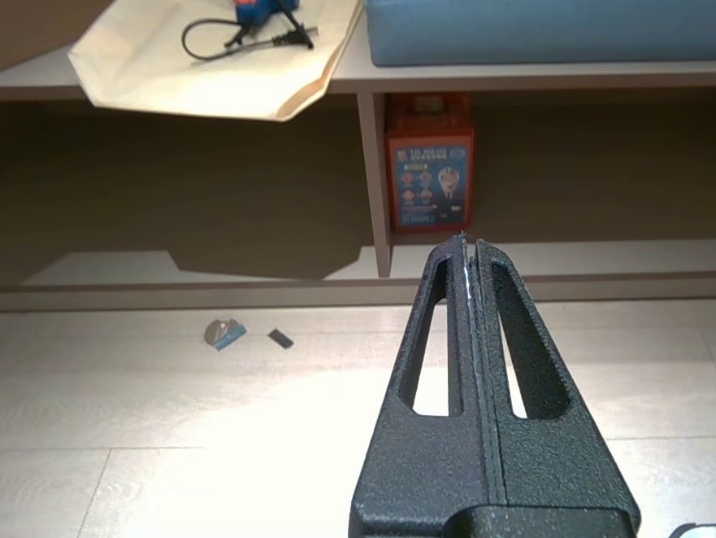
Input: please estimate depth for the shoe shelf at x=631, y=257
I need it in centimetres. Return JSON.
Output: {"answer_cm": 83.9}
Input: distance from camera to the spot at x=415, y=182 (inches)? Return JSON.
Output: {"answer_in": 33.6}
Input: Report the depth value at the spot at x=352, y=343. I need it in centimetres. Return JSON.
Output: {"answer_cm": 88.2}
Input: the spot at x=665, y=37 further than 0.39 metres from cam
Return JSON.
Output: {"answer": true}
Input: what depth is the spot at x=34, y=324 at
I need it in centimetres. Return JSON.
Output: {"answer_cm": 98.6}
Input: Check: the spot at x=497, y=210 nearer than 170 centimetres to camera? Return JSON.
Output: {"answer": true}
